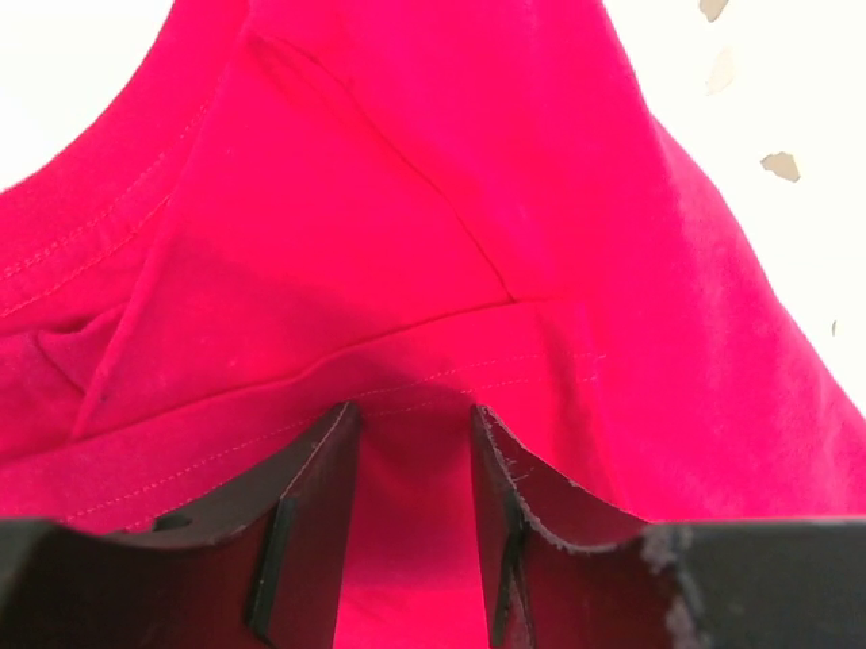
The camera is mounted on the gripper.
> How far away from the fingertips is the red cloth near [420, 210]? Round it. Tell me briefly.
Distance from the fingertips to the red cloth: 6 cm.
